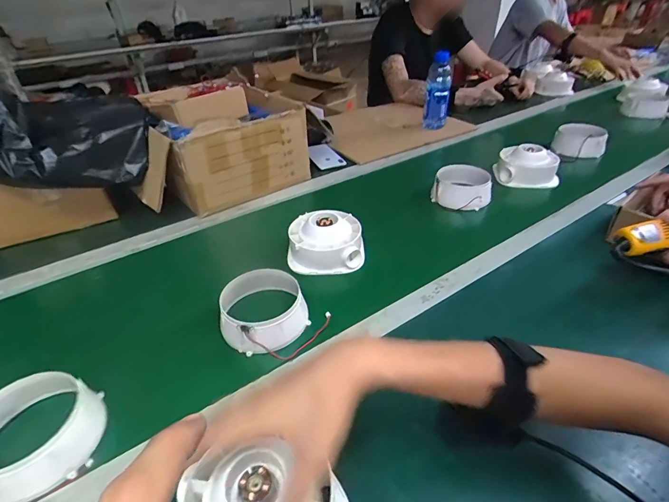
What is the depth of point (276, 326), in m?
0.513
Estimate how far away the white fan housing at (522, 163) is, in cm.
89.1
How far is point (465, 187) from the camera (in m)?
0.787
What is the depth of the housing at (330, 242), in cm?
67.6
